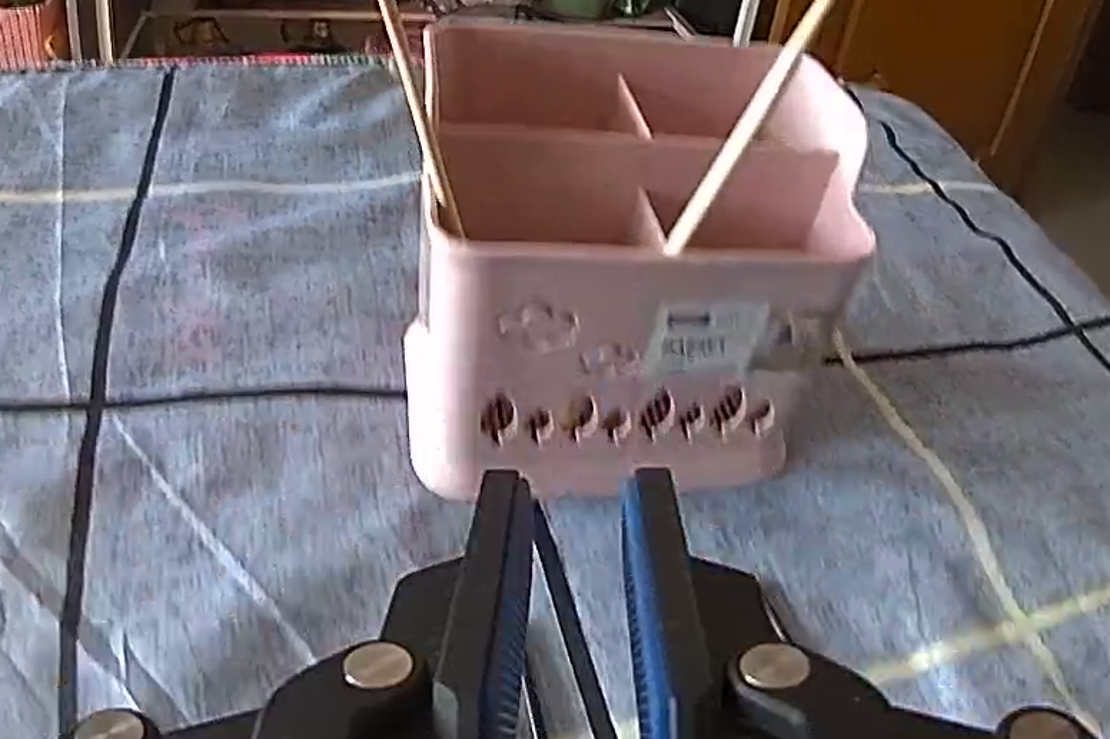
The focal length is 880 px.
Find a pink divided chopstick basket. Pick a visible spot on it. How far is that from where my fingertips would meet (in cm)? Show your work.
Where the fingertips would meet: at (583, 499), depth ≈ 13.1 cm
Pink divided chopstick basket: at (567, 356), depth ≈ 28.4 cm
Ahead = object depth - fingertip depth = 28.4 - 13.1 = 15.3 cm
Right of the fingertips ≈ -0.6 cm
Down from the fingertips ≈ -0.7 cm
Distance = √(ahead² + right² + down²) = √(15.3² + (-0.6)² + (-0.7)²) = 15.3 cm
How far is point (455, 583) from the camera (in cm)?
9.6
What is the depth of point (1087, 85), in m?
2.883
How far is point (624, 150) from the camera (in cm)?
29.2
